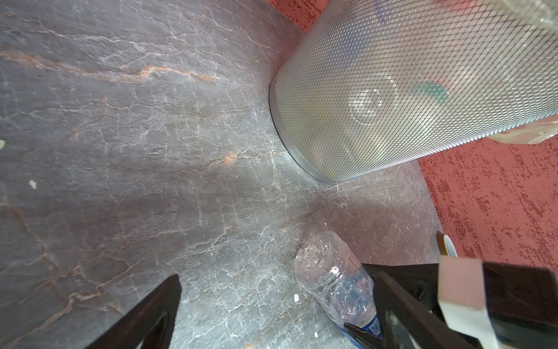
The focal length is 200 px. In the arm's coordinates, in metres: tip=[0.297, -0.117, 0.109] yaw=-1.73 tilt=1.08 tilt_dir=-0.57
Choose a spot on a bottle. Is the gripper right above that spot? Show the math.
Bottle: at (345, 306)
Spot straight below the gripper: (203, 285)
Gap right in the image ≈ 0.127 m
Gap up in the image ≈ -0.018 m
Image right, in the arm's axes = (cos(yaw), sin(yaw)) = (cos(-1.73), sin(-1.73)) = (-0.159, -0.987)
Image up, in the arm's axes = (-sin(yaw), cos(yaw)) = (0.987, -0.159)
Move = gap right × image right + gap up × image up = 0.127 × (-0.159, -0.987) + (-0.018) × (0.987, -0.159) = (-0.038, -0.122) m
Goal = tip + move = (0.297, -0.117) + (-0.038, -0.122) = (0.259, -0.239) m
Distance to move = √((-0.038)² + (-0.122)²) = 0.128 m
Lined up (within 0.02 m)? 0.128 ≥ 0.02, so no
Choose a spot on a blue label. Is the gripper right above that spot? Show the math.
Blue label: at (373, 329)
Spot straight below the gripper: (203, 285)
Gap right in the image ≈ 0.151 m
Gap up in the image ≈ -0.036 m
Image right, in the arm's axes = (cos(yaw), sin(yaw)) = (cos(-1.73), sin(-1.73)) = (-0.159, -0.987)
Image up, in the arm's axes = (-sin(yaw), cos(yaw)) = (0.987, -0.159)
Move = gap right × image right + gap up × image up = 0.151 × (-0.159, -0.987) + (-0.036) × (0.987, -0.159) = (-0.060, -0.143) m
Goal = tip + move = (0.297, -0.117) + (-0.060, -0.143) = (0.237, -0.260) m
Distance to move = √((-0.060)² + (-0.143)²) = 0.155 m
Lined up (within 0.02 m)? 0.155 ≥ 0.02, so no
